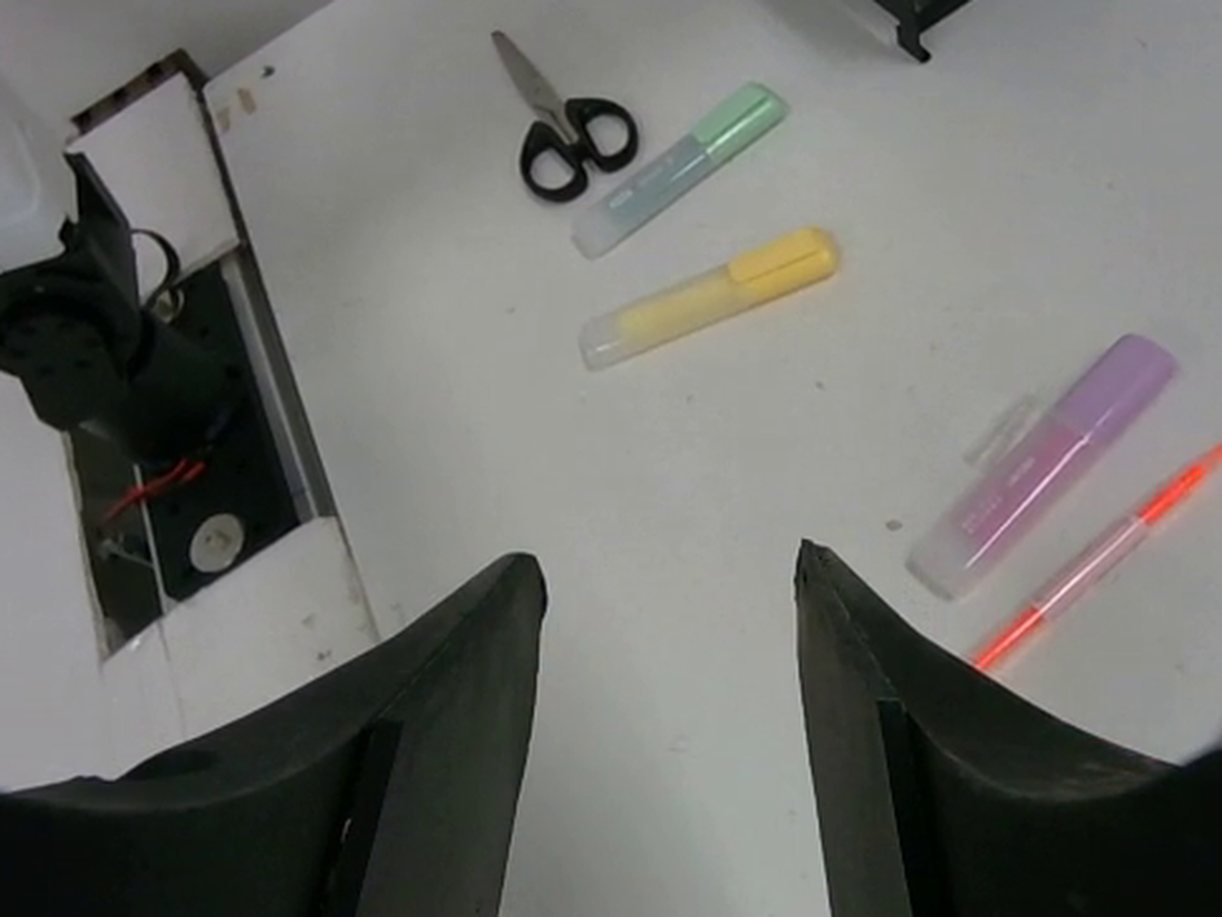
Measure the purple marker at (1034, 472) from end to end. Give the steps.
Actual size ≈ 12.1 cm
Edges: (925, 582), (1161, 346)
Size in pixels = √((1161 - 925)² + (582 - 346)²) = 334 px
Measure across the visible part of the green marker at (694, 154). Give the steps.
Actual size ≈ 11.9 cm
Edges: (578, 243), (775, 94)
Size in pixels = √((775 - 578)² + (243 - 94)²) = 247 px
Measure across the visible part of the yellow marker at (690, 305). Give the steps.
Actual size ≈ 12.0 cm
Edges: (583, 350), (834, 245)
Size in pixels = √((834 - 583)² + (350 - 245)²) = 272 px
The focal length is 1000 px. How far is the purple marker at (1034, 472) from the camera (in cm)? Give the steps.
Distance from the camera = focal length × actual size / size in pixels = 1000 × 12.1 / 334 = 36.2 cm
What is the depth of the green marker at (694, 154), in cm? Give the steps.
Distance from the camera = focal length × actual size / size in pixels = 1000 × 11.9 / 247 = 48.2 cm
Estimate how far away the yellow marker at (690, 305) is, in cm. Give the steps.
Distance from the camera = focal length × actual size / size in pixels = 1000 × 12.0 / 272 = 44.1 cm
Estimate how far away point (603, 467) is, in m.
0.427
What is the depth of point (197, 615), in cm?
45.7
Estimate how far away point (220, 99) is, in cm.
65.0
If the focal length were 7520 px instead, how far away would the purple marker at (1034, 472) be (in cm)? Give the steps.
Distance from the camera = focal length × actual size / size in pixels = 7520 × 12.1 / 334 = 272.4 cm
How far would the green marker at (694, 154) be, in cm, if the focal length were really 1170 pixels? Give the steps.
Distance from the camera = focal length × actual size / size in pixels = 1170 × 11.9 / 247 = 56.4 cm
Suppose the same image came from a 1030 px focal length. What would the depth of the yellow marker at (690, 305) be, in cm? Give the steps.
Distance from the camera = focal length × actual size / size in pixels = 1030 × 12.0 / 272 = 45.4 cm
